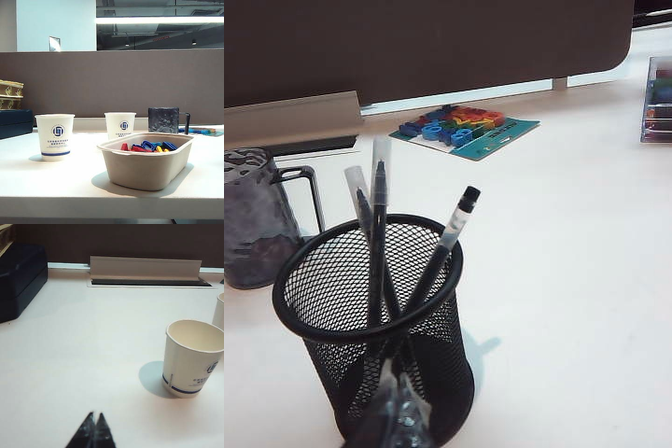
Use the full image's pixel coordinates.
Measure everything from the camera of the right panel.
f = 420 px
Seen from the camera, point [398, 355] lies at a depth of 7 in.
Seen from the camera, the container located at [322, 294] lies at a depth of 9 in.
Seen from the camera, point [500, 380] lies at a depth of 10 in.
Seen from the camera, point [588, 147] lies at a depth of 20 in.
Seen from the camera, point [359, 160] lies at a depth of 22 in.
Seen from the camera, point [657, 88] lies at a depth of 21 in.
